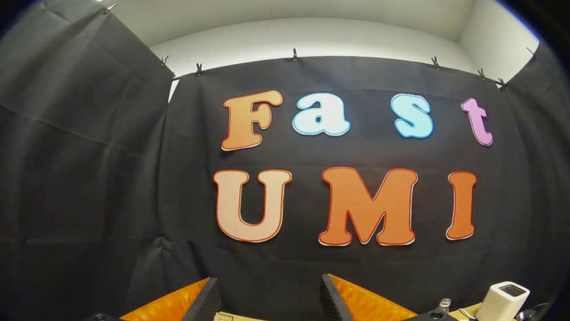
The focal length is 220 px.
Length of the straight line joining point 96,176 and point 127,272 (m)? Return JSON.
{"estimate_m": 0.377}
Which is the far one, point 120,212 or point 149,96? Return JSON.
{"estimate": "point 149,96"}
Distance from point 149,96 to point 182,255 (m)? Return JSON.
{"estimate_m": 0.818}
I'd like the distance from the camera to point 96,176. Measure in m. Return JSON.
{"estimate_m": 0.470}
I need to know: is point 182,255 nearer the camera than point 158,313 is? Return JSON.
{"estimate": false}
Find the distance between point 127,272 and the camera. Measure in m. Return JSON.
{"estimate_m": 0.476}
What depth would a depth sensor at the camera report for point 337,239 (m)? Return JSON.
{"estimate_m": 0.667}
